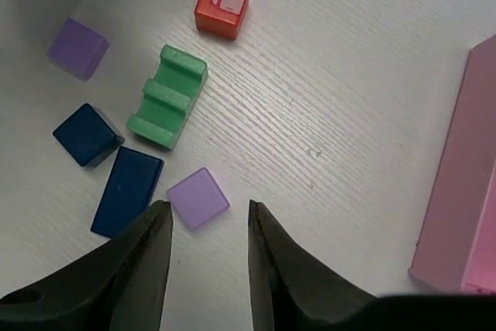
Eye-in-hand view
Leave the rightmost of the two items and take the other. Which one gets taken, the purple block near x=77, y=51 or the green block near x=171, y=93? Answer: the purple block
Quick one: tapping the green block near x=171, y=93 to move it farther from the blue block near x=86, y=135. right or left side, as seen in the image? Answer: left
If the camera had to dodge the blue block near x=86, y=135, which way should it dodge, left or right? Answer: right
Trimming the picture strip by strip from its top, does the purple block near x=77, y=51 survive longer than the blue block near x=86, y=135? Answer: no
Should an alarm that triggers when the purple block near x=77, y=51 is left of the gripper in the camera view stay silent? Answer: no
